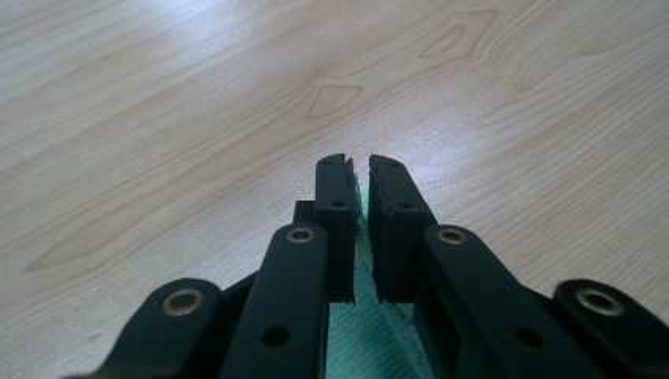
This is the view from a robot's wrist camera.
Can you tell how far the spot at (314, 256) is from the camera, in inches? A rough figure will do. 3 inches
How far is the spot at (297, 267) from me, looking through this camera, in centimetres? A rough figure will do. 7 centimetres
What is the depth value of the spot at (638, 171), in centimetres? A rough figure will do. 16 centimetres
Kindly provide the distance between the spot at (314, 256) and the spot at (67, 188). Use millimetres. 130 millimetres
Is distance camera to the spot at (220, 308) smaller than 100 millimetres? yes
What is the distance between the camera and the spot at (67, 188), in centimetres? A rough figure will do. 14 centimetres
